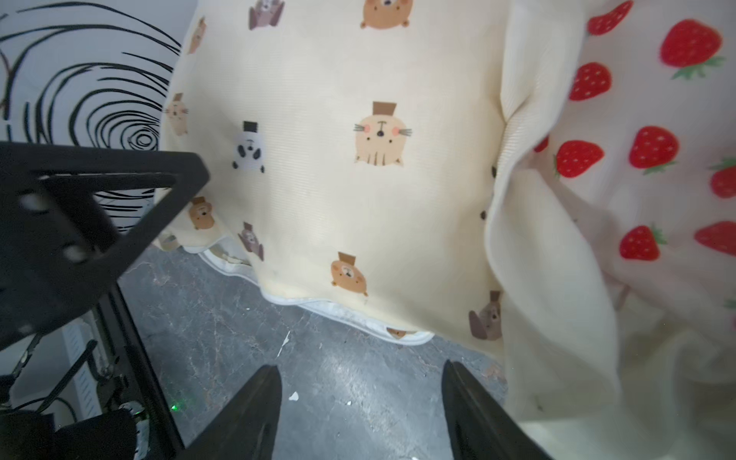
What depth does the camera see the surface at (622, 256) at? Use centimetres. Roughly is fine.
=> 11cm.
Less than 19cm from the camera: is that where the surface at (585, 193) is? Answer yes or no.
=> Yes.
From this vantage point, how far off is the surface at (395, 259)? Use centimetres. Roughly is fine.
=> 14cm.
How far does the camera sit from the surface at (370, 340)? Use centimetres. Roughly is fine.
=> 22cm.
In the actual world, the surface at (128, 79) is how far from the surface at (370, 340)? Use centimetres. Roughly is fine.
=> 47cm.
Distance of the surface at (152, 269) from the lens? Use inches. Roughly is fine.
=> 14in.
